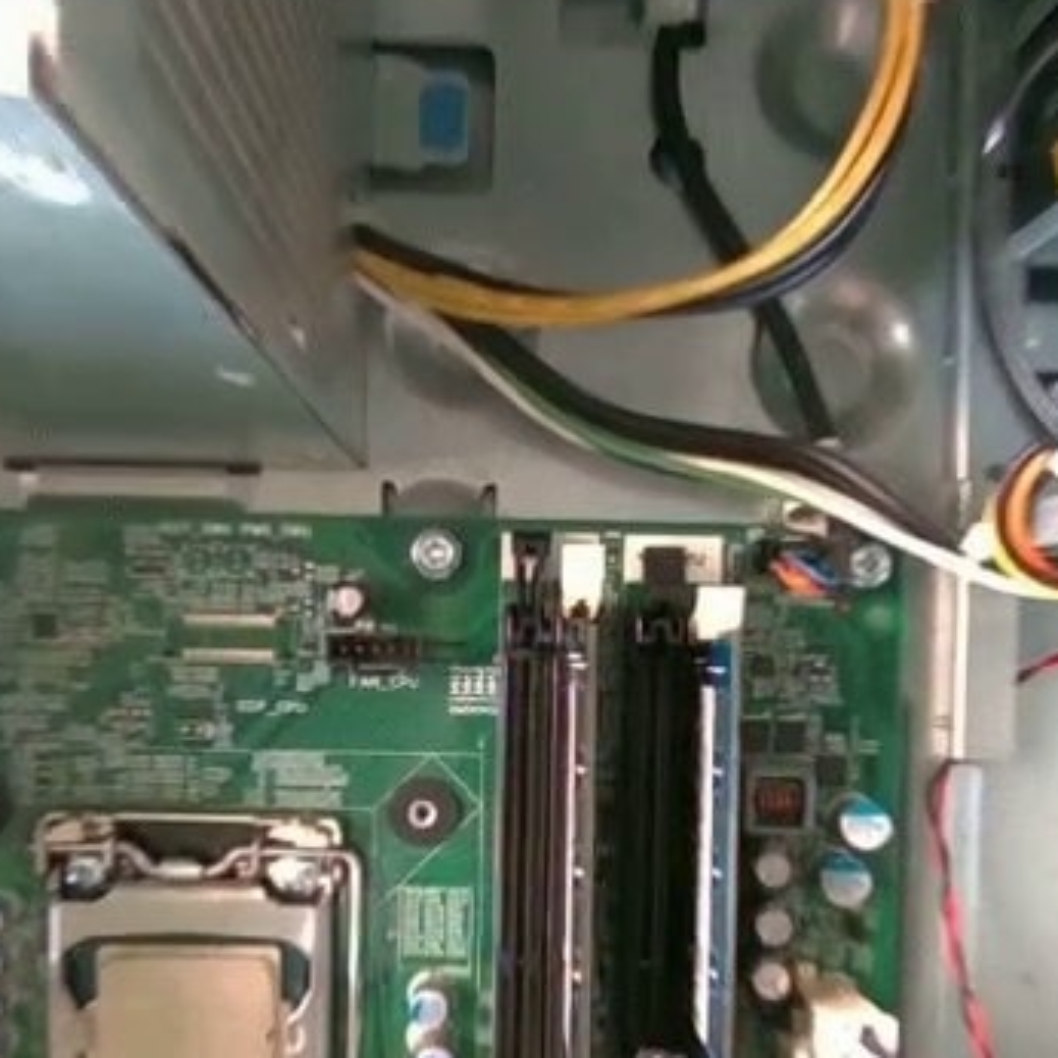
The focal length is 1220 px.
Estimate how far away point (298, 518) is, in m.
0.203
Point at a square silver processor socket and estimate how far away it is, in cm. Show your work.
Location: (188, 1016)
Endpoints: (90, 1045), (285, 1045)
Span in pixels = 285 - 90 = 195 px
True span ≈ 3.2 cm
Depth = focal length · true span / span in pixels = 1220 · 3.2 / 195 = 20.0 cm
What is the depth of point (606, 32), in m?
0.212
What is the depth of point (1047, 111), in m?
0.173
